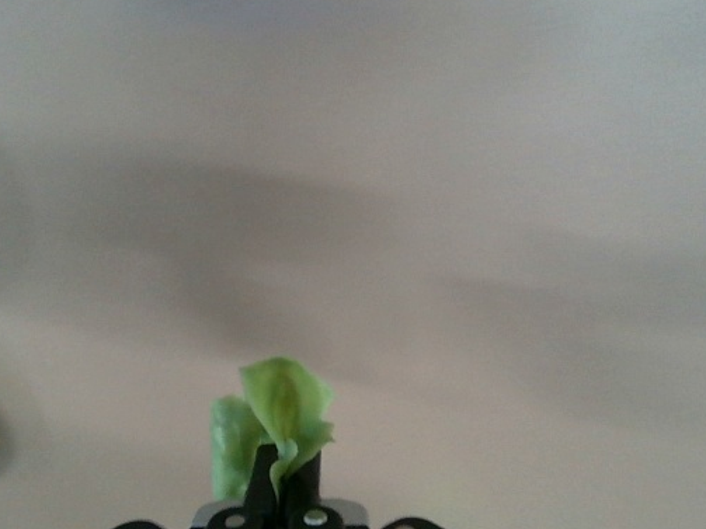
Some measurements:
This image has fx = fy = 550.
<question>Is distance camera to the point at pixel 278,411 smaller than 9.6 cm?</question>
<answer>Nope</answer>
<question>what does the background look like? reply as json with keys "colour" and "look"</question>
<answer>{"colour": "greyish beige", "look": "plain and blurry with soft shadows"}</answer>
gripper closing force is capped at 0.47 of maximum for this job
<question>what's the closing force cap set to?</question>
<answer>0.47 of maximum</answer>
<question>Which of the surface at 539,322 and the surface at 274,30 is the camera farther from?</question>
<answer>The surface at 539,322</answer>
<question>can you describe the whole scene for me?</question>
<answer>a dark gripper at the bottom of the view is holding something green and leafy with a curled edge. behind it is a plain, pale greyish-beige background with some soft, blurry shadows. nothing else stands out.</answer>
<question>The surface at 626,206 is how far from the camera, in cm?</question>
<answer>Around 22.9 cm</answer>
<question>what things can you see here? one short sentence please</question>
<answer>a green, leafy-looking piece and the black and grey gripper holding it.</answer>
